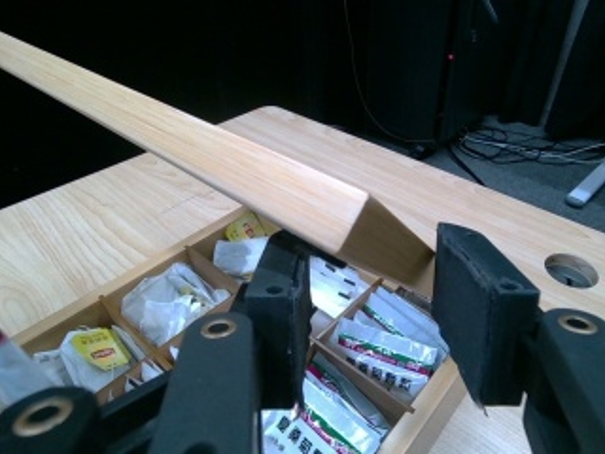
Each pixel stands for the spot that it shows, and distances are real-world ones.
range point 462,350 to point 492,417: 25.0 centimetres
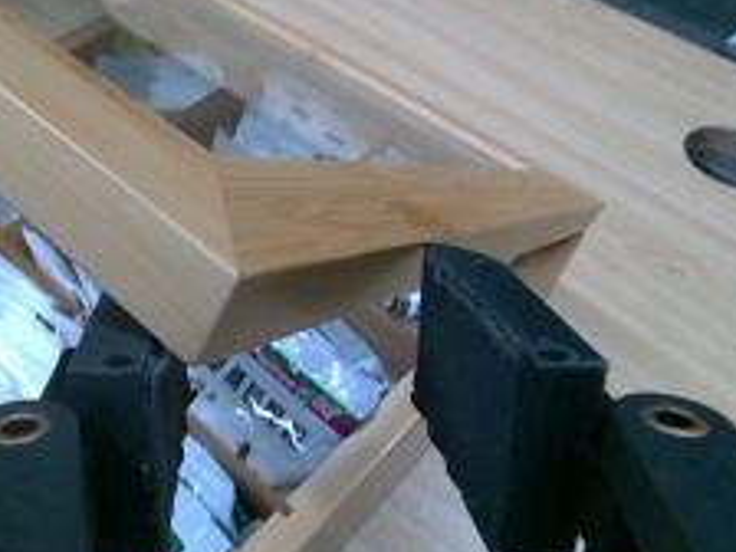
range point 708,8 to point 694,152: 162.0 centimetres
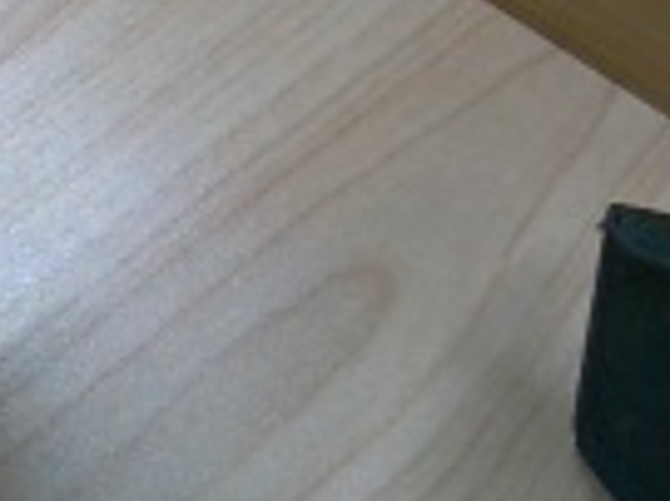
range point 558,255 to point 57,438: 5.5 centimetres
